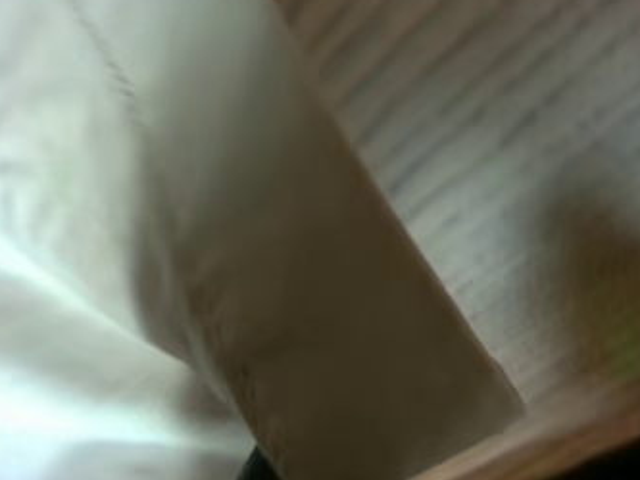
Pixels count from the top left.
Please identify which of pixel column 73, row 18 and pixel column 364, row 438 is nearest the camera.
pixel column 364, row 438

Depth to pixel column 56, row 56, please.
around 16.5 centimeters

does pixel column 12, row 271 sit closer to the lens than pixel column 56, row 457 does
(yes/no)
yes

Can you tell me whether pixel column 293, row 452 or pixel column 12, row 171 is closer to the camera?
pixel column 293, row 452

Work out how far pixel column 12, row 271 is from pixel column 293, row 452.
around 15.5 centimeters

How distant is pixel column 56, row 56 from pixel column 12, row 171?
around 4.0 centimeters

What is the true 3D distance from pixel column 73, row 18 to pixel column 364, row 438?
around 13.1 centimeters

